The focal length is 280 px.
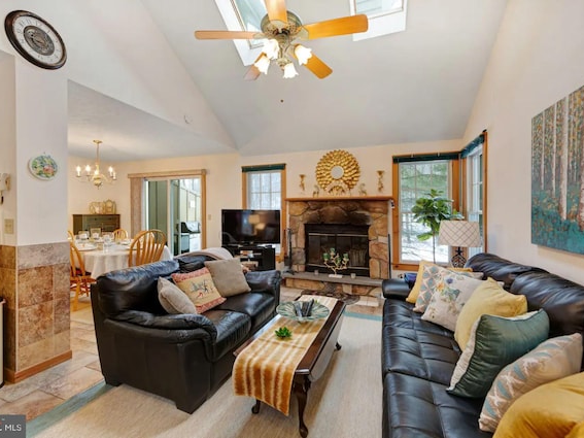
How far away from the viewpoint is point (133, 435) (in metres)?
1.57

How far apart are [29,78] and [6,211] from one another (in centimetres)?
107

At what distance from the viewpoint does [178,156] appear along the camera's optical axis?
5.63m

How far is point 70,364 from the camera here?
7.53 feet

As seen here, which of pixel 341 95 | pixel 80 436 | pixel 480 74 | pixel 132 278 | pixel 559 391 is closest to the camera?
pixel 559 391

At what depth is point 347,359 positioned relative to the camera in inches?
95.4

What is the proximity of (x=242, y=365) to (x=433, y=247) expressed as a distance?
3.59m

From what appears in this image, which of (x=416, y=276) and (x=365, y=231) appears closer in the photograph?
(x=416, y=276)

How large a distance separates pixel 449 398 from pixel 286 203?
158 inches

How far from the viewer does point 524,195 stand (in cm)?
234

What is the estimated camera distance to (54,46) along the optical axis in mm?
2304

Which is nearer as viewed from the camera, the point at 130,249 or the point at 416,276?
the point at 416,276

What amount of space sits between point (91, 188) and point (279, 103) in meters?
4.75

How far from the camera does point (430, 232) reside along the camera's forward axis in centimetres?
398

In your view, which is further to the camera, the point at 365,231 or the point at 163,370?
the point at 365,231

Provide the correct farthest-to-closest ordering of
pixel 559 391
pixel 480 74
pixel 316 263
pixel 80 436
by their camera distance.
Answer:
pixel 316 263 > pixel 480 74 > pixel 80 436 > pixel 559 391

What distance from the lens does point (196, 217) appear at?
721cm

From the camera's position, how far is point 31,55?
2.14 m

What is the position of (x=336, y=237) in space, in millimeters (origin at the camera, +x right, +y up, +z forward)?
(751, -319, 4778)

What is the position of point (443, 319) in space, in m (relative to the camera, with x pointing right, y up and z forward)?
(1.10, -0.73, 2.05)

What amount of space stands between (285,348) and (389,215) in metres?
3.35

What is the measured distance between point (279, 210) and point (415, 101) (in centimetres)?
272

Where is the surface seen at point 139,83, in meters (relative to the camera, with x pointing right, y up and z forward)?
(-1.77, 1.56, 3.17)
